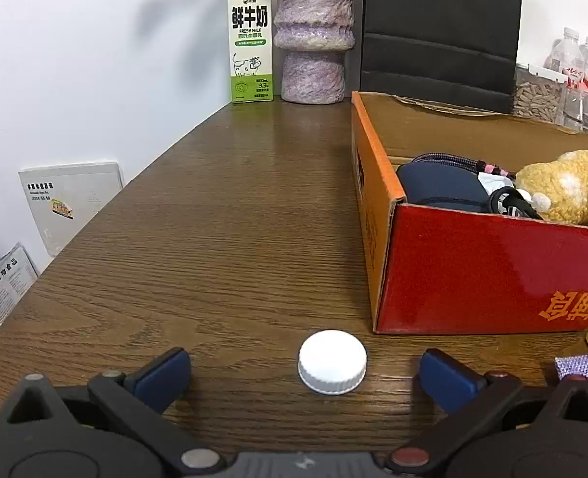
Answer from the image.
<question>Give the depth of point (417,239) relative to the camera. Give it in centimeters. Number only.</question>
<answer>13.1</answer>
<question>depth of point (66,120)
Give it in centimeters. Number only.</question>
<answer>77.4</answer>
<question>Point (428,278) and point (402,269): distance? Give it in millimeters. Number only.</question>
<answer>13</answer>
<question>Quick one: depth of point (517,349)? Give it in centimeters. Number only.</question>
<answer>15.4</answer>
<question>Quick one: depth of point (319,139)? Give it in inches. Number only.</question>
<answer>16.3</answer>
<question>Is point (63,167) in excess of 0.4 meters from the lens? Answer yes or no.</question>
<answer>yes</answer>
